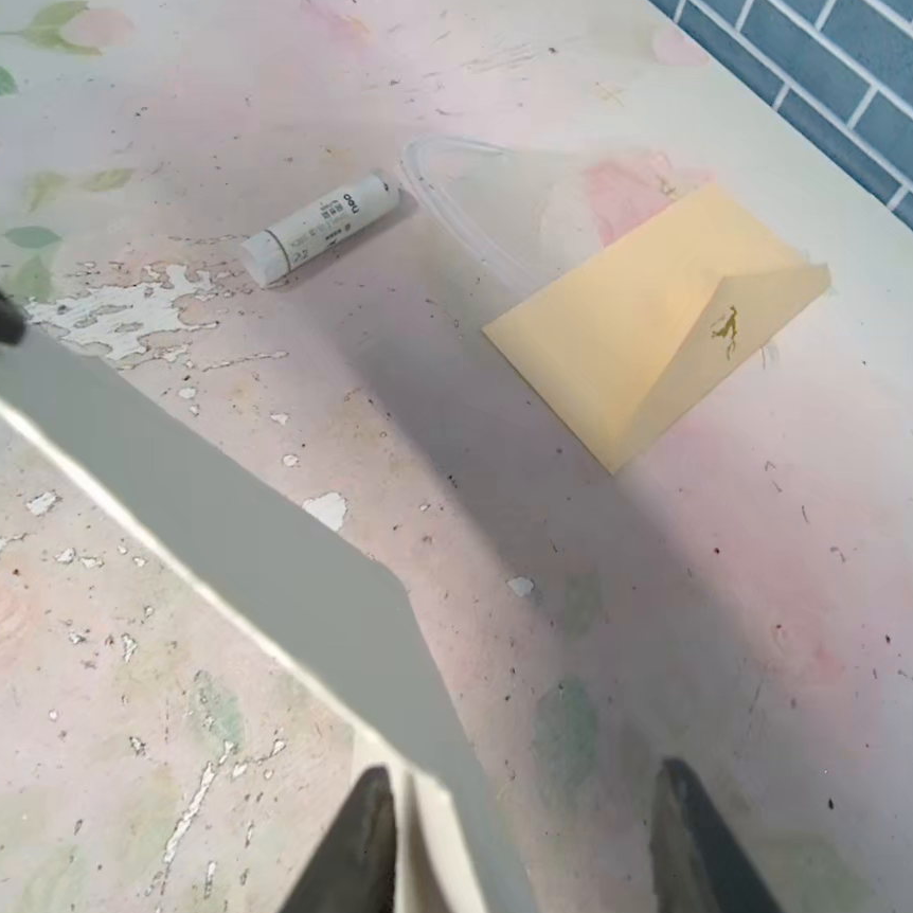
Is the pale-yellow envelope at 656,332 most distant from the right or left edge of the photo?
Left
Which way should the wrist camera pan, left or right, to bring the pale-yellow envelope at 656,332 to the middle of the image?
Right
